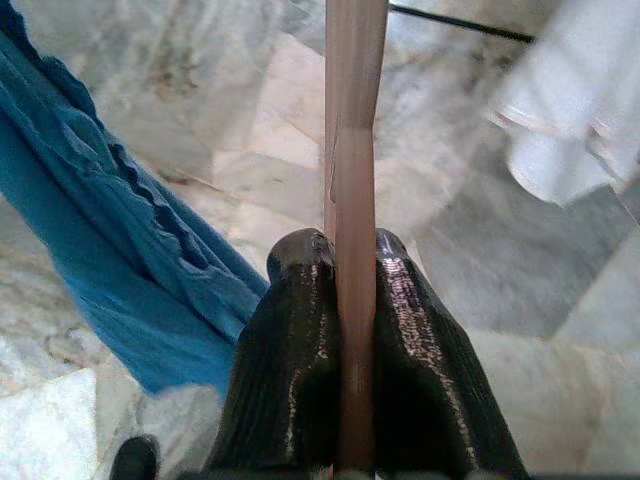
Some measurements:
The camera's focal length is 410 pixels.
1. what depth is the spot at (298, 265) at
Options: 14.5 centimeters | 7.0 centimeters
7.0 centimeters
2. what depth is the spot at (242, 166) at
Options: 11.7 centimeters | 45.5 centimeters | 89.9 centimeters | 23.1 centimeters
89.9 centimeters
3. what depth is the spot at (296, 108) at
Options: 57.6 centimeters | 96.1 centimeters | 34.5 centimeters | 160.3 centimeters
96.1 centimeters
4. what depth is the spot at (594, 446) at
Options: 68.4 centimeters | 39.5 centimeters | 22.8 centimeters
68.4 centimeters
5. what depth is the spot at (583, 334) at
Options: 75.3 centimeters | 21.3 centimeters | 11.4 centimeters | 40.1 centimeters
75.3 centimeters
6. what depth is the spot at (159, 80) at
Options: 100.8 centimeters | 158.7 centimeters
100.8 centimeters
